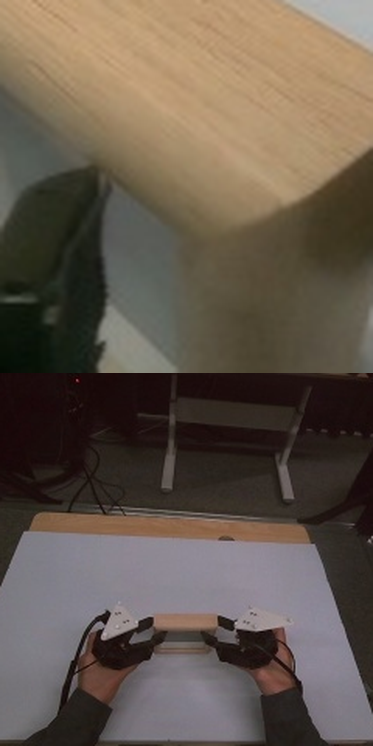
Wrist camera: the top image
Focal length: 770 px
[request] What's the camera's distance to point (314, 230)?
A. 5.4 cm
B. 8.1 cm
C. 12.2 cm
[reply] B.
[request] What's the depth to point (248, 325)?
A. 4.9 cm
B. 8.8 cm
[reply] B.
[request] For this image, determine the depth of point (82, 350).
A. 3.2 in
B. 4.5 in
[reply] A.
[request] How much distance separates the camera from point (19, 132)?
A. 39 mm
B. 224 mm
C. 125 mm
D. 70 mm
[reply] C.
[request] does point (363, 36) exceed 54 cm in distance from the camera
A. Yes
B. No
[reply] B.
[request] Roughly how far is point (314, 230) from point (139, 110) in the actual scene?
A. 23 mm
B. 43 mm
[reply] A.
